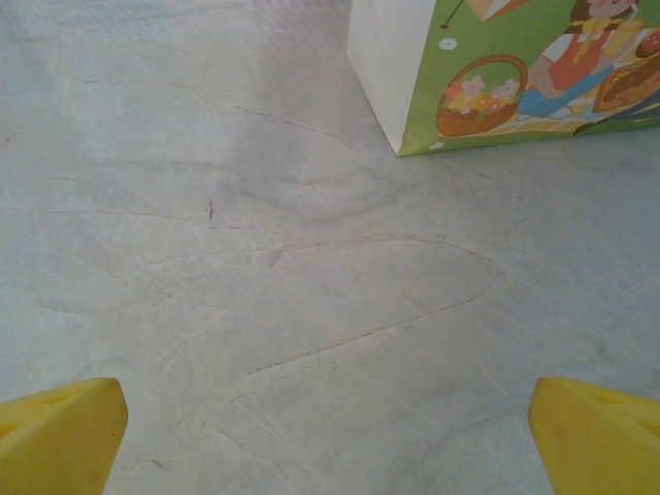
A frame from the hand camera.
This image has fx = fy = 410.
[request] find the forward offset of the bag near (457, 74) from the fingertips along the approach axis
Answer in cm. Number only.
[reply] 12.8
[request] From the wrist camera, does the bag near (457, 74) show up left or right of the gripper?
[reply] right
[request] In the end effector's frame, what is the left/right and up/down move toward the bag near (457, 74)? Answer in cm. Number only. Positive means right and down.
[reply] 5.9, -6.3
